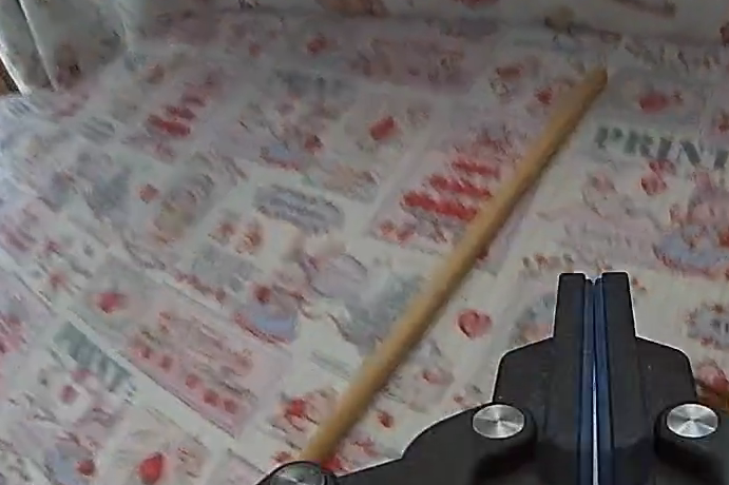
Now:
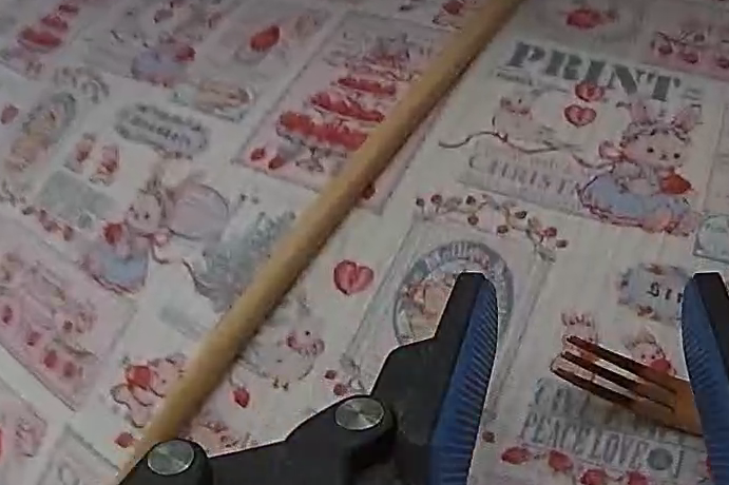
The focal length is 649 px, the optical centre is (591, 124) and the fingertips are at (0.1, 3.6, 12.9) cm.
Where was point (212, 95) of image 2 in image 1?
[341, 178]
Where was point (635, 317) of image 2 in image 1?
[701, 346]
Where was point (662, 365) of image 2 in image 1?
[722, 383]
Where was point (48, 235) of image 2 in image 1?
[201, 297]
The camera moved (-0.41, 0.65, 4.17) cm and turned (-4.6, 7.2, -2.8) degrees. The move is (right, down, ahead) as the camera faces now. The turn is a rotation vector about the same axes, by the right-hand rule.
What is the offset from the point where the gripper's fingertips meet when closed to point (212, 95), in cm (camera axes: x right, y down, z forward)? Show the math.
Match in image 1: (341, 178)
Lens distortion: too large to triangulate
Depth ≈ 18.9 cm
Right of the camera ≈ -12.6 cm
Down from the camera ≈ -1.0 cm
Offset = (right, down, depth) - fingertips = (-12.6, -1.0, 18.9) - (0.1, 3.6, 12.9) = (-12.7, -4.6, 6.0) cm
Between the fingers? no
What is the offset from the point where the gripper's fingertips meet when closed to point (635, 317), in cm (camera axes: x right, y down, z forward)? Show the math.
Match in image 1: (701, 346)
Lens distortion: too large to triangulate
Depth ≈ 14.7 cm
Right of the camera ≈ 1.1 cm
Down from the camera ≈ 4.5 cm
Offset = (right, down, depth) - fingertips = (1.1, 4.5, 14.7) - (0.1, 3.6, 12.9) = (1.0, 0.9, 1.8) cm
Between the fingers? maybe
